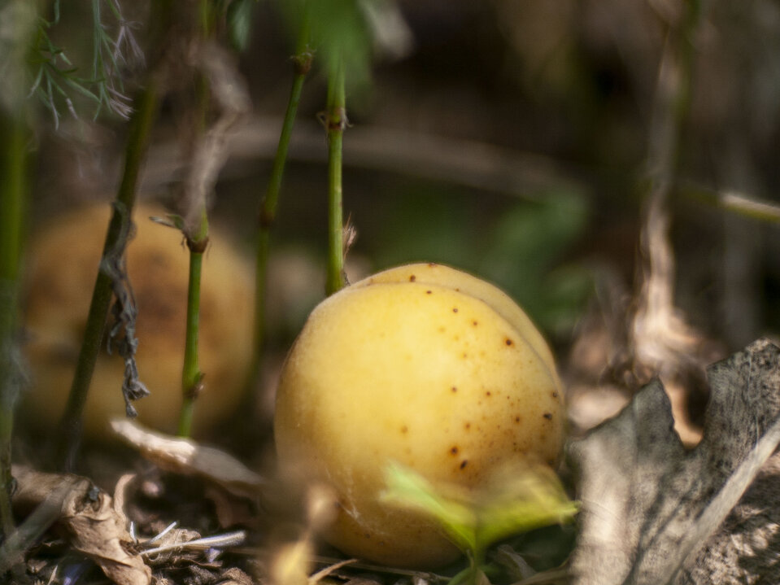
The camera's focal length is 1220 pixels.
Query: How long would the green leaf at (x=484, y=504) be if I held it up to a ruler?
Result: 28 mm
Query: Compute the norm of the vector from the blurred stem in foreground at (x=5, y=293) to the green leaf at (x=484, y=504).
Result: 76 mm
